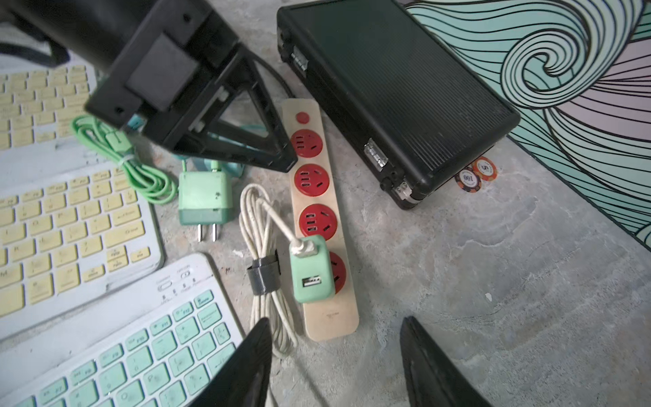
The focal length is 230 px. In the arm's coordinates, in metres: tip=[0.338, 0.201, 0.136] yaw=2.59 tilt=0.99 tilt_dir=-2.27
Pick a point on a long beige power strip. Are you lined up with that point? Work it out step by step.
Long beige power strip: at (331, 317)
Spot straight below the gripper: (299, 334)
Offset right in the image ≈ 0.022 m
Offset up in the image ≈ 0.011 m
Image right, in the arm's axes = (cos(yaw), sin(yaw)) = (cos(2.59), sin(2.59)) = (-0.852, 0.524)
Image up, in the arm's axes = (-sin(yaw), cos(yaw)) = (-0.524, -0.852)
Move = offset right × image right + offset up × image up = 0.022 × (-0.852, 0.524) + 0.011 × (-0.524, -0.852) = (-0.025, 0.002) m
Target = tip + move = (0.338, 0.201) + (-0.025, 0.002) = (0.313, 0.203) m
Distance to move = √((-0.025)² + 0.002²) = 0.025 m
Lined up (within 0.02 m)? 0.025 ≥ 0.02, so no
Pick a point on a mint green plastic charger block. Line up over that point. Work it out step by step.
Mint green plastic charger block: at (311, 271)
Spot straight below the gripper: (299, 334)
Offset right in the image ≈ -0.003 m
Offset up in the image ≈ 0.033 m
Image right, in the arm's axes = (cos(yaw), sin(yaw)) = (cos(2.59), sin(2.59)) = (-0.852, 0.524)
Image up, in the arm's axes = (-sin(yaw), cos(yaw)) = (-0.524, -0.852)
Move = offset right × image right + offset up × image up = -0.003 × (-0.852, 0.524) + 0.033 × (-0.524, -0.852) = (-0.015, -0.030) m
Target = tip + move = (0.338, 0.201) + (-0.015, -0.030) = (0.323, 0.171) m
Distance to move = √((-0.015)² + (-0.030)²) = 0.034 m
Lined up before moving (within 0.02 m)? 0.034 ≥ 0.02, so no
